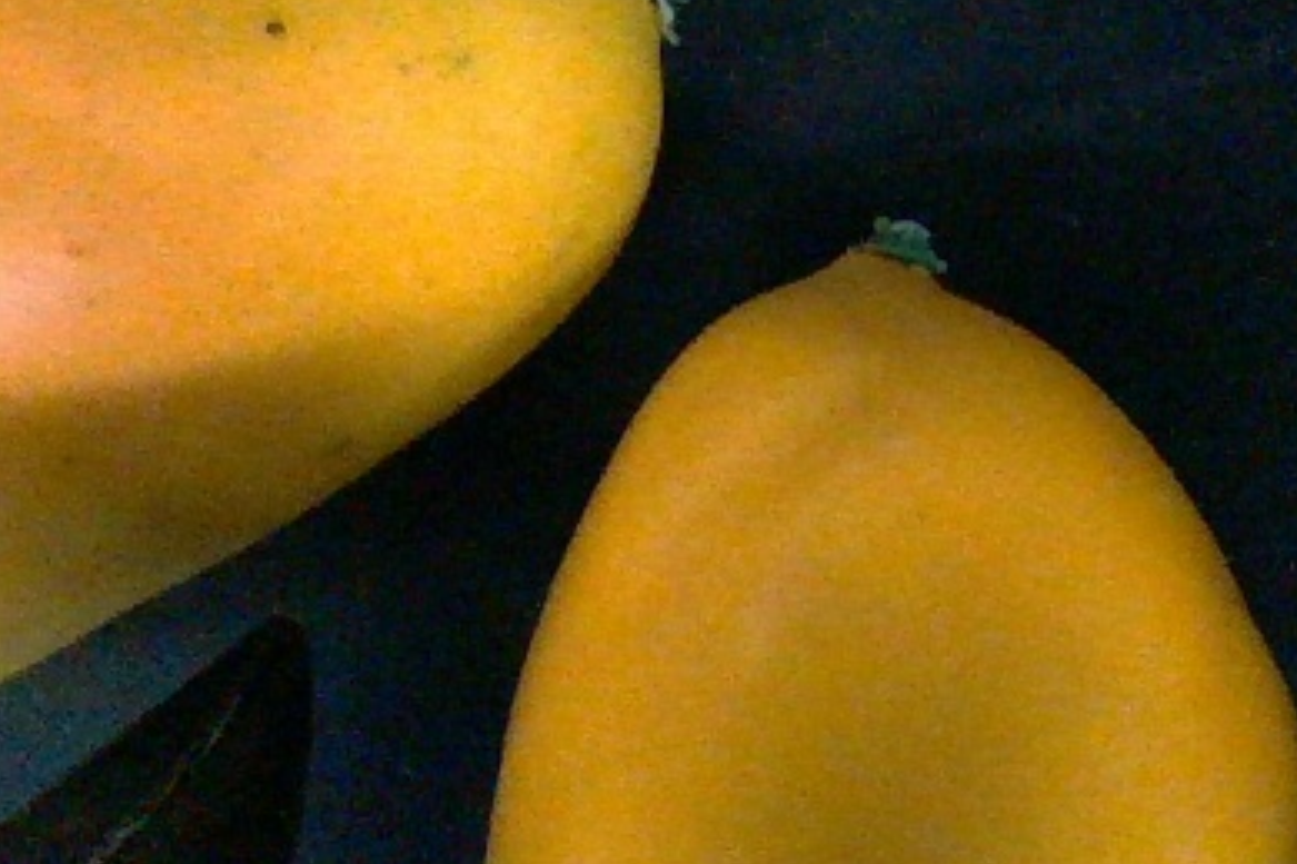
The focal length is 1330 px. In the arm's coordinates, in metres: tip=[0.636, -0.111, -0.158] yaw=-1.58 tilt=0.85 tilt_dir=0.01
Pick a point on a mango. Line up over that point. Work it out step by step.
Mango: at (911, 768)
Where the gripper would land: (849, 676)
Error right in the picture ≈ 0.002 m
Error up in the picture ≈ -0.008 m
Picture right, in the arm's axes = (cos(yaw), sin(yaw)) = (cos(-1.58), sin(-1.58)) = (-0.009, -1.000)
Picture up, in the arm's axes = (-sin(yaw), cos(yaw)) = (1.000, -0.009)
Move = error right · picture right + error up · picture up = 0.002 · (-0.009, -1.000) + (-0.008) · (1.000, -0.009) = (-0.008, -0.002) m
Goal = tip + move = (0.636, -0.111) + (-0.008, -0.002) = (0.628, -0.113) m
Length of the move = √((-0.008)² + (-0.002)²) = 0.008 m
Lined up before moving (within 0.02 m)? 0.008 < 0.02, so yes
